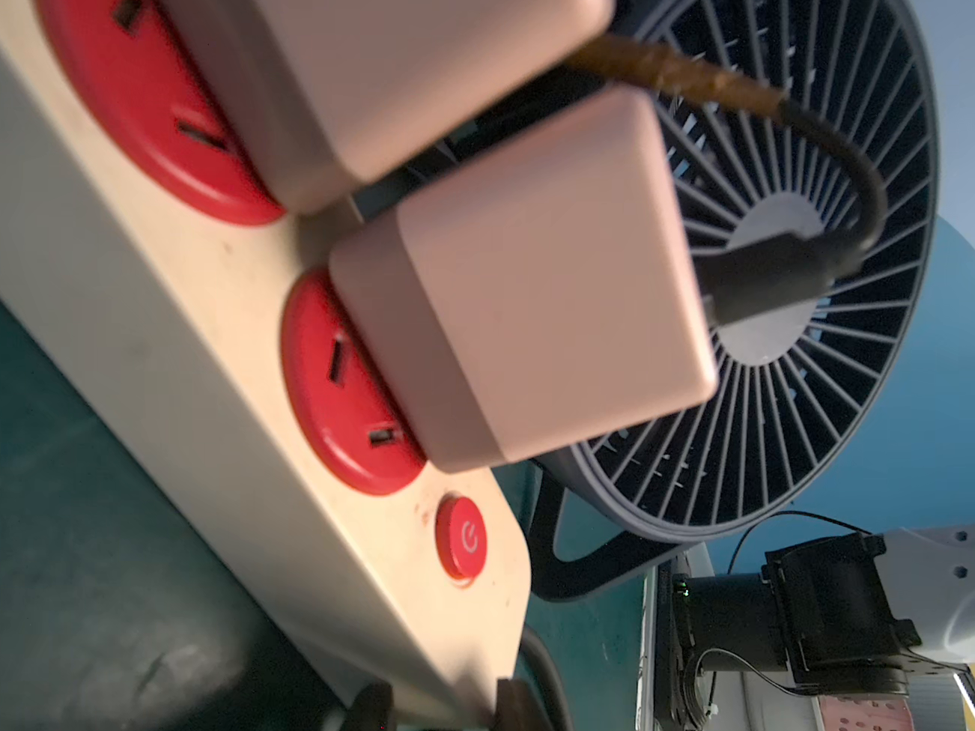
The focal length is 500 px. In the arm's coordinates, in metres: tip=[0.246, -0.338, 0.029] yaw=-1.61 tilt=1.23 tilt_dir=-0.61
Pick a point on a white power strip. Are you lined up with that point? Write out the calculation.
White power strip: at (149, 291)
Going straight down, the gripper lands at: (450, 664)
Gap right in the image ≈ -0.070 m
Gap up in the image ≈ 0.037 m
Image right, in the arm's axes = (cos(yaw), sin(yaw)) = (cos(-1.61), sin(-1.61)) = (-0.039, -0.999)
Image up, in the arm's axes = (-sin(yaw), cos(yaw)) = (0.999, -0.039)
Move = gap right × image right + gap up × image up = -0.070 × (-0.039, -0.999) + 0.037 × (0.999, -0.039) = (0.040, 0.068) m
New position = tip + move = (0.246, -0.338) + (0.040, 0.068) = (0.286, -0.270) m
Length of the move = √(0.040² + 0.068²) = 0.079 m
Lined up (within 0.02 m)? 0.079 ≥ 0.02, so no
